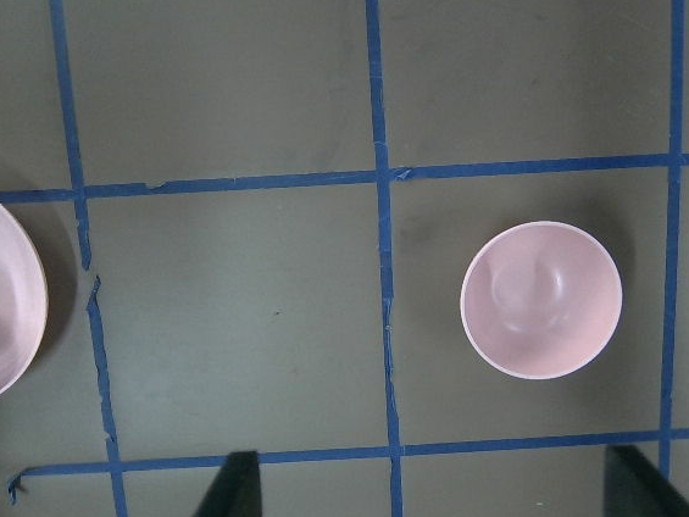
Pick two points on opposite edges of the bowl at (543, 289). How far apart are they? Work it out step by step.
Actual span ≈ 11.8 cm
Opposite edges: (540, 221), (540, 378)
Apparent span = 378 - 221 = 157 px
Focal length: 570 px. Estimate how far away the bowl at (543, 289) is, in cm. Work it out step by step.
Depth = focal length · actual span / apparent span = 570 · 11.8 / 157 = 42.8 cm
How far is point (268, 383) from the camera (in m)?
0.477
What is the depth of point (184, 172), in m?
0.446
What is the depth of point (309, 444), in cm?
48.7
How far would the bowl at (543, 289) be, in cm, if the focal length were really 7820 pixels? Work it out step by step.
Depth = focal length · actual span / apparent span = 7820 · 11.8 / 157 = 587.7 cm
